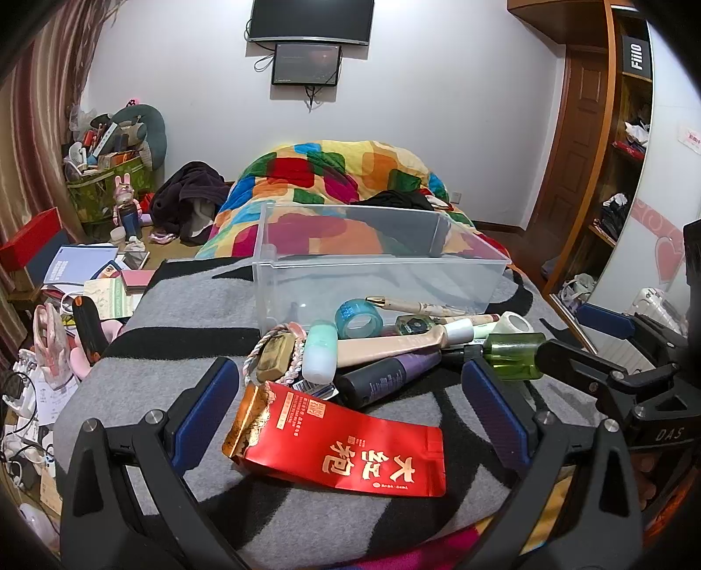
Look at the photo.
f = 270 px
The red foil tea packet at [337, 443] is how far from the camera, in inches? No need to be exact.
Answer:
approx. 5 inches
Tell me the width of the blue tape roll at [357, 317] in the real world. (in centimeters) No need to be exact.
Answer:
approx. 4 centimeters
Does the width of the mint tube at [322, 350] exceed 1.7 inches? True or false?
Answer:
false
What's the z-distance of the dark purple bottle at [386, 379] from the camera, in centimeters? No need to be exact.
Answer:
approx. 18 centimeters
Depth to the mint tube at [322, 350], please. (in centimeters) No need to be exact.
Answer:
approx. 19 centimeters
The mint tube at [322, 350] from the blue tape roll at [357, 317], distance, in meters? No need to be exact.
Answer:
approx. 0.05 meters
